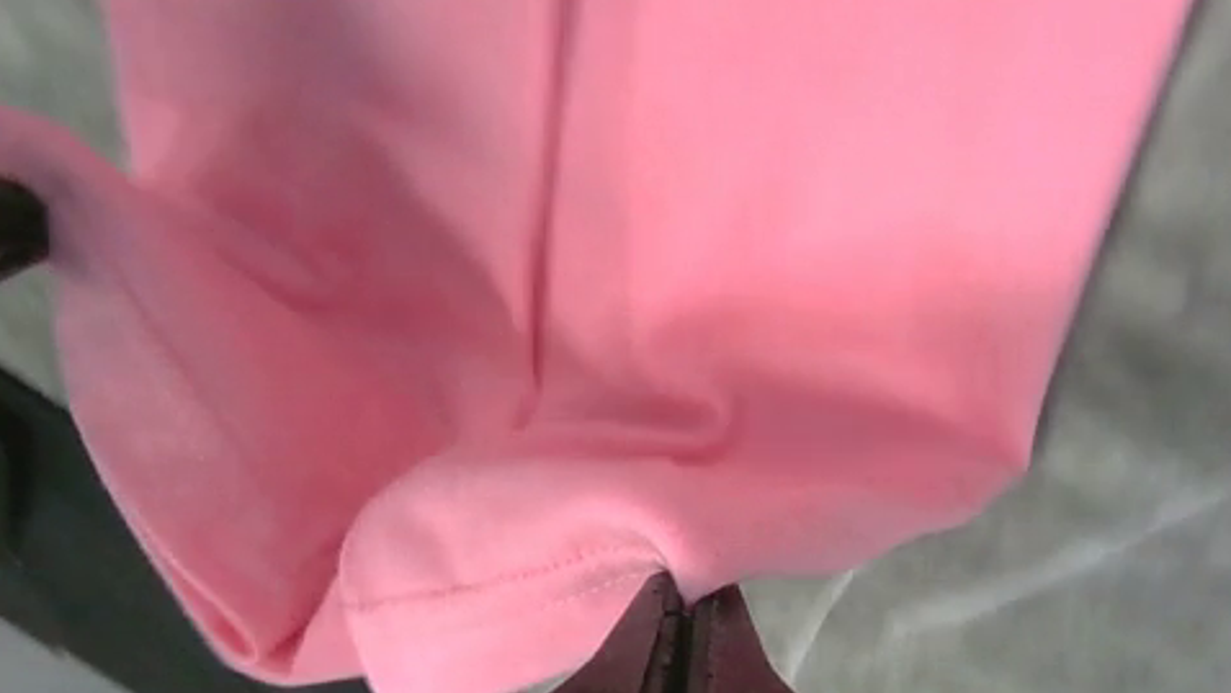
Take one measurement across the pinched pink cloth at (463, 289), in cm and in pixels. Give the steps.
Actual size ≈ 19.9 cm
Opposite edges: (60, 289), (1077, 289)
Apparent size = 1077 - 60 = 1017 px
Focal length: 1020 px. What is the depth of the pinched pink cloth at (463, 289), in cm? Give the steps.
Depth = focal length * actual size / apparent size = 1020 * 19.9 / 1017 = 20.0 cm
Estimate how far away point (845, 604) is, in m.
0.254
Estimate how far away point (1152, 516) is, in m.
0.213
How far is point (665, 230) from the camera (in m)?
0.207
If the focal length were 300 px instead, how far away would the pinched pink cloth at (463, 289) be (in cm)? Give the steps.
Depth = focal length * actual size / apparent size = 300 * 19.9 / 1017 = 5.9 cm
